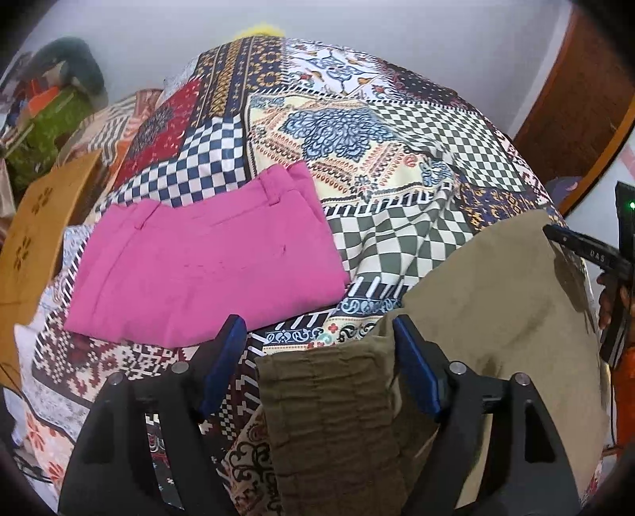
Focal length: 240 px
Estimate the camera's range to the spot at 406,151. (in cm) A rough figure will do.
22 cm
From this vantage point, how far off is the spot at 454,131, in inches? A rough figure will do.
13 in
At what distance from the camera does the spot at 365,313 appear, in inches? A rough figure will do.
5 in
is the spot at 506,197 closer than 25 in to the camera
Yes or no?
yes
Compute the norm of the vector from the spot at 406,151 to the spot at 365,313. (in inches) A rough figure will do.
7 in
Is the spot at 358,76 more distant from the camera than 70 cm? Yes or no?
no
